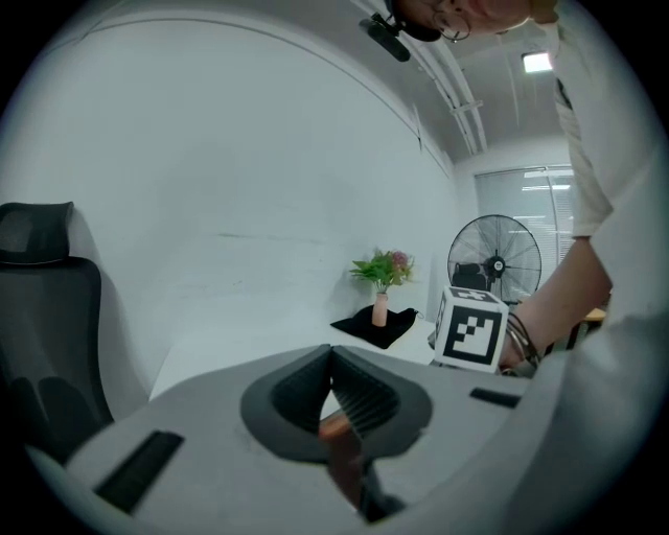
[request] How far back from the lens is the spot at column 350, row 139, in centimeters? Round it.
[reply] 62 centimeters
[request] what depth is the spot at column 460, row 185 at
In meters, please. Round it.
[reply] 1.88 meters
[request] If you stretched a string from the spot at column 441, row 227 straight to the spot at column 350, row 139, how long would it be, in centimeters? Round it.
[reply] 124 centimeters
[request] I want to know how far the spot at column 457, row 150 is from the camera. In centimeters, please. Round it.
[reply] 182 centimeters
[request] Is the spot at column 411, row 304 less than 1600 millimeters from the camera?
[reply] yes
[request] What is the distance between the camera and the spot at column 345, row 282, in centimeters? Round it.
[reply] 63 centimeters
